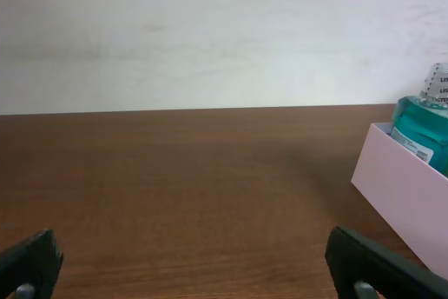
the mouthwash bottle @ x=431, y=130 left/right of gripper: Right
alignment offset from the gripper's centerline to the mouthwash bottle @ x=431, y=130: 9.5 inches right and 1.6 inches down
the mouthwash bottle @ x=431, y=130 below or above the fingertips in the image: Above
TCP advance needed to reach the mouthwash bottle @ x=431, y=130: 7.5 inches
